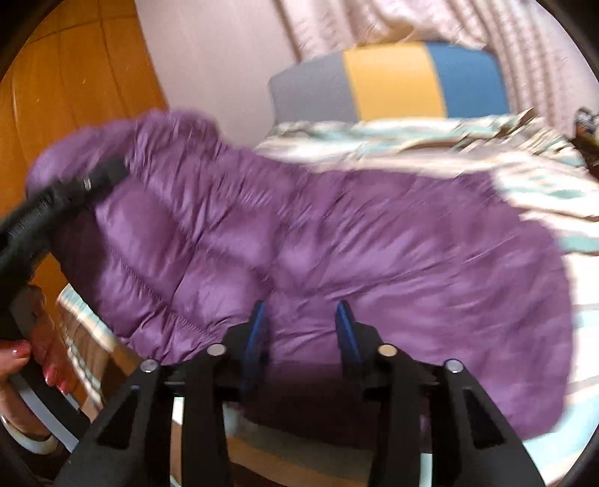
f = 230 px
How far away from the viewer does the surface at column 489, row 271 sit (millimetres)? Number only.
115
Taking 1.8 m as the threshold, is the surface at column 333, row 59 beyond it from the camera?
no
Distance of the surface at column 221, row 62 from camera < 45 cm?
no
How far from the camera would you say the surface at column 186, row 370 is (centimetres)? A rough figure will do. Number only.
6
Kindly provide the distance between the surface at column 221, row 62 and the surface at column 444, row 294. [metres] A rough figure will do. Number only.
1.63
